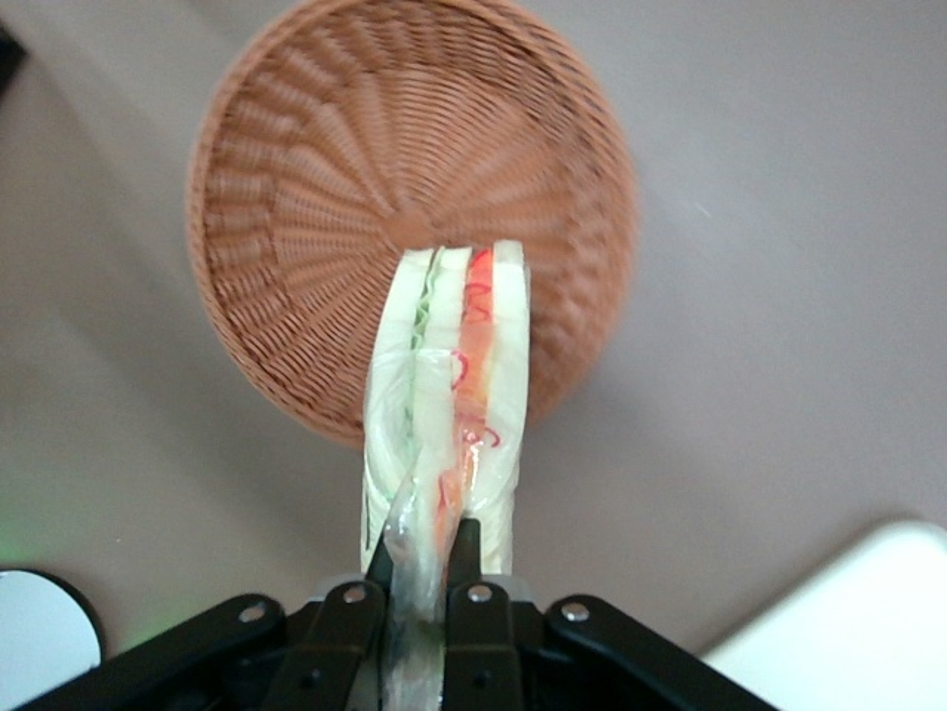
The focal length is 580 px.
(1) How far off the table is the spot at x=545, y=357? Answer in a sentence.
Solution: It's 0.036 m up.
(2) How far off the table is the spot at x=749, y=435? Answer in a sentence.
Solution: It's 0.000 m up.
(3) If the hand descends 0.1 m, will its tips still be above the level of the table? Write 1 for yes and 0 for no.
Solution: 1
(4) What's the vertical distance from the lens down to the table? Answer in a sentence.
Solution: It's 0.409 m up.
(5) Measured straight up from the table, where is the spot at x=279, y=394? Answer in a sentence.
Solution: It's 0.054 m up.
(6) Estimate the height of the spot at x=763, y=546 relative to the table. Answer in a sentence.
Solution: It's 0.000 m up.
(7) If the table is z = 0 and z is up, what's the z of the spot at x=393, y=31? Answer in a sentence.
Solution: Its height is 0.037 m.
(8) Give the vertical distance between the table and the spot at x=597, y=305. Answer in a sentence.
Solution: It's 0.047 m up.
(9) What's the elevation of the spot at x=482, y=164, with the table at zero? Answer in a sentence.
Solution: Its height is 0.016 m.
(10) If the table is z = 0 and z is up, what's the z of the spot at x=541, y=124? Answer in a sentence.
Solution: It's 0.016 m up.
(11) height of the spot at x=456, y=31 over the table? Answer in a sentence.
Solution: It's 0.042 m up.
